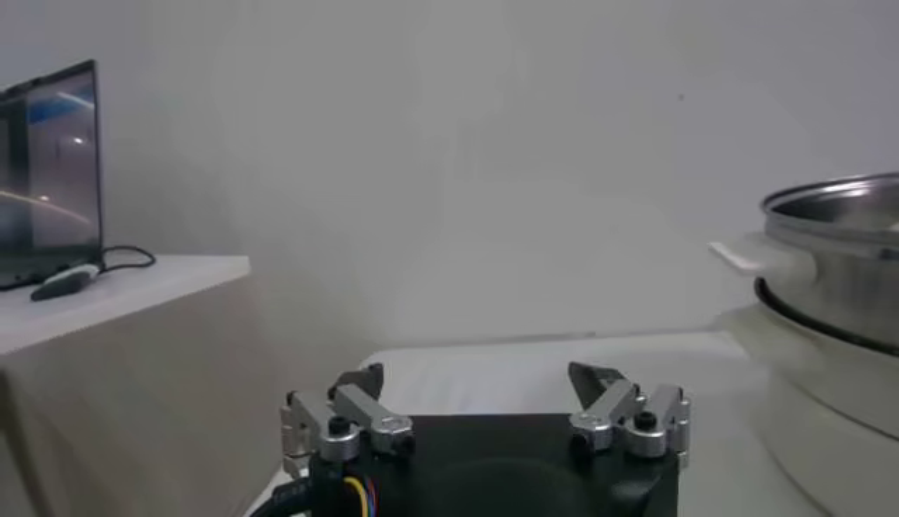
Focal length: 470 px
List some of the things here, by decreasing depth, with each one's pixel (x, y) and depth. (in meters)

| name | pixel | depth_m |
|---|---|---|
| black laptop | [51, 215] | 0.615 |
| computer mouse | [75, 280] | 0.456 |
| white electric cooker | [828, 416] | 0.308 |
| metal steamer pot | [826, 254] | 0.288 |

